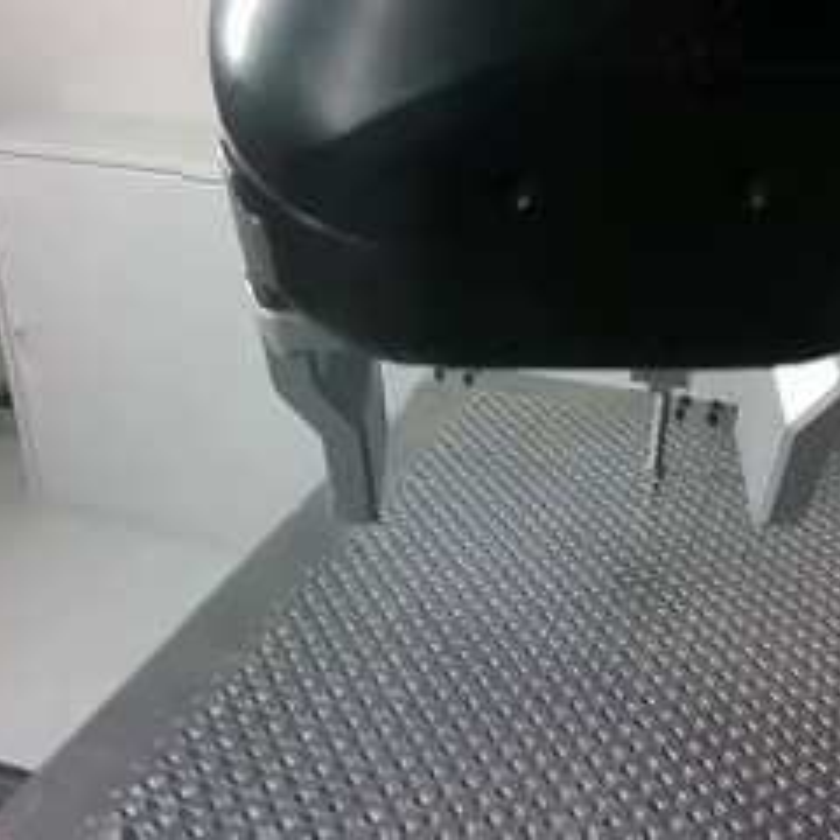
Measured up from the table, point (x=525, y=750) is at 0mm.
